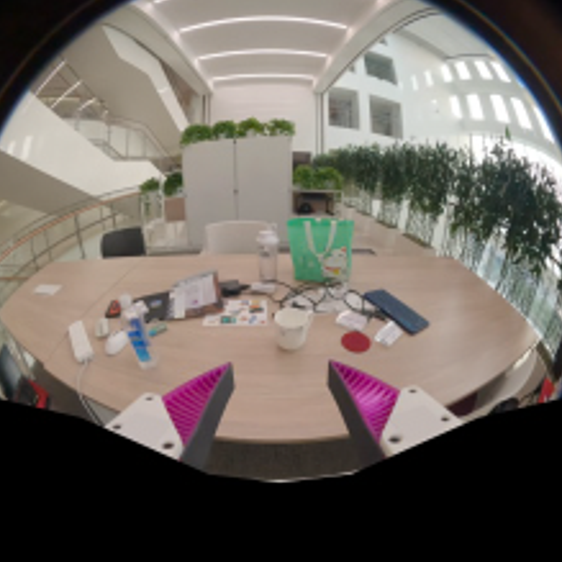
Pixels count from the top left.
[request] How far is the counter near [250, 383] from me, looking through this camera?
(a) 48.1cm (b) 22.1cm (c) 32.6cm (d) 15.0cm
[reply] (a)
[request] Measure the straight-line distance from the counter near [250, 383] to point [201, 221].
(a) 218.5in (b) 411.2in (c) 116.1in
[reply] (c)
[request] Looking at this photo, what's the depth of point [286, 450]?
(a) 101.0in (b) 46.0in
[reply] (b)
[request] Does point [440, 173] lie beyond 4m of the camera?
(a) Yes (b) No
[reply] (b)
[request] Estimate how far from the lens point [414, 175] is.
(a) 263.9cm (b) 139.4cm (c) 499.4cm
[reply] (a)
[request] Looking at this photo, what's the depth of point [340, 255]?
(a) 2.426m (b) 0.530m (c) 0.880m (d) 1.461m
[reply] (c)
